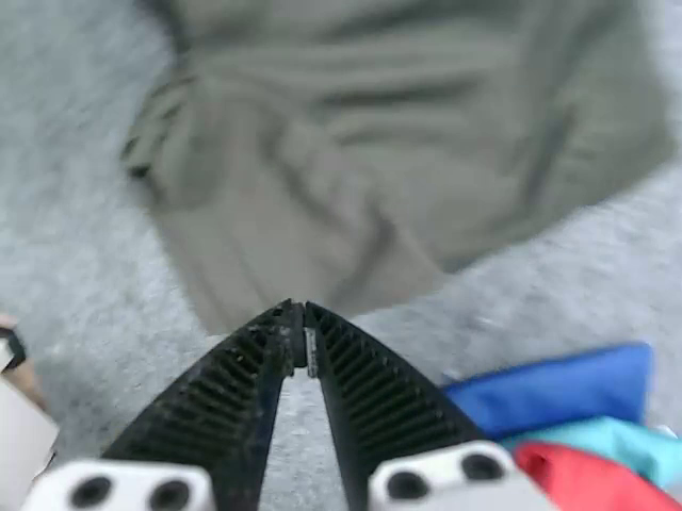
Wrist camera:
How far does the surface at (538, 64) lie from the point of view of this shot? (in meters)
Around 0.195 meters.
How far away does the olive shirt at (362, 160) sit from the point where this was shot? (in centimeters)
Around 20.2 centimeters.
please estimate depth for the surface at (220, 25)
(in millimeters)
Around 179 millimeters.
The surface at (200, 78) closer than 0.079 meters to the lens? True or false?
False.
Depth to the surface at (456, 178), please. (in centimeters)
Around 20.9 centimeters.
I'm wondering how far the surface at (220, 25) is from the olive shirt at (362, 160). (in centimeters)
Around 7.4 centimeters.
